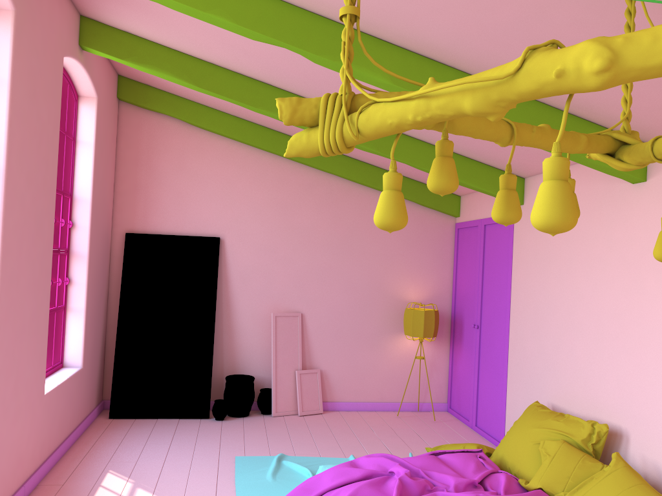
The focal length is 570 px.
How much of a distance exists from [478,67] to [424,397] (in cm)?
506

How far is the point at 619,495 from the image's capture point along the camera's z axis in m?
3.68

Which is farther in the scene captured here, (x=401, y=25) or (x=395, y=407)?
(x=395, y=407)

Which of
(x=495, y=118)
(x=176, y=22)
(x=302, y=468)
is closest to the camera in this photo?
(x=495, y=118)

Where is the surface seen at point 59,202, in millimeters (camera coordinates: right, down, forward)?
(-2691, -517, 5674)

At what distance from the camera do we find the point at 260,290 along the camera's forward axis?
292 inches

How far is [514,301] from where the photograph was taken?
612 cm

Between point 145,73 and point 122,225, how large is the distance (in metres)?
1.86

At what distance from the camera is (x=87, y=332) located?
6.19 metres

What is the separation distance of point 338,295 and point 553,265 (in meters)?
2.99

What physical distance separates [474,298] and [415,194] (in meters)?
1.57

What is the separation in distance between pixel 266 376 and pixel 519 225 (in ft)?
12.0

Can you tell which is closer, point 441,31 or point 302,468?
point 441,31

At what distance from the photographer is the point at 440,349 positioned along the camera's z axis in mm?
7815

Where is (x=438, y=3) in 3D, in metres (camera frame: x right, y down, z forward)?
(0.61, -1.42, 3.25)

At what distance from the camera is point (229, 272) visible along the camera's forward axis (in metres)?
7.36

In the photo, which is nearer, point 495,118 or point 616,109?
point 495,118

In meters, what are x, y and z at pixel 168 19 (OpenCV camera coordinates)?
(-1.35, -1.95, 4.75)

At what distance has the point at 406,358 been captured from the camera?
304 inches

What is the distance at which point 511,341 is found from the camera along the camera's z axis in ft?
20.2

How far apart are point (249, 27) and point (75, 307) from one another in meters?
3.77

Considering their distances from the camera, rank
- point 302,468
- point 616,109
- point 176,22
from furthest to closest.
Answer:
point 302,468, point 176,22, point 616,109

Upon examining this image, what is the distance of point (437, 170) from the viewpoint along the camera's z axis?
181 cm
